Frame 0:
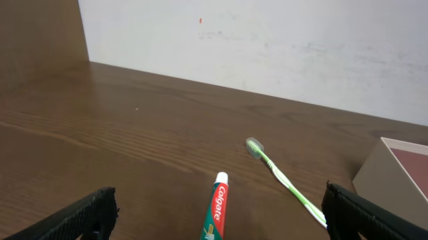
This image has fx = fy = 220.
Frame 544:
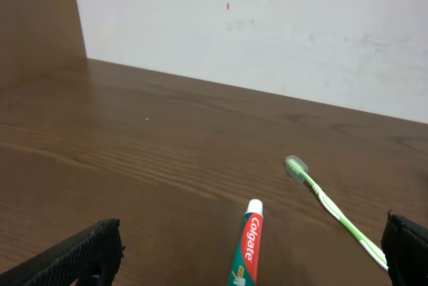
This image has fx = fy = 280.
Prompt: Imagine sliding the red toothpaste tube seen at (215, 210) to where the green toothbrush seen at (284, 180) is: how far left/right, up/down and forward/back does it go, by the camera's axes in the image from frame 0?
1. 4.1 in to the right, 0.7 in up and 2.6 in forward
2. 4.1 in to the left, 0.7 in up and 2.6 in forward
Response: 1.

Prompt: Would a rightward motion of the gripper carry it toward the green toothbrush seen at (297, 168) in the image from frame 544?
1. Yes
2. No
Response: 1.

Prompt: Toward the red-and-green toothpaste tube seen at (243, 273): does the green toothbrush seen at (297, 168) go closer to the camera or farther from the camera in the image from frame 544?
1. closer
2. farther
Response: 1.

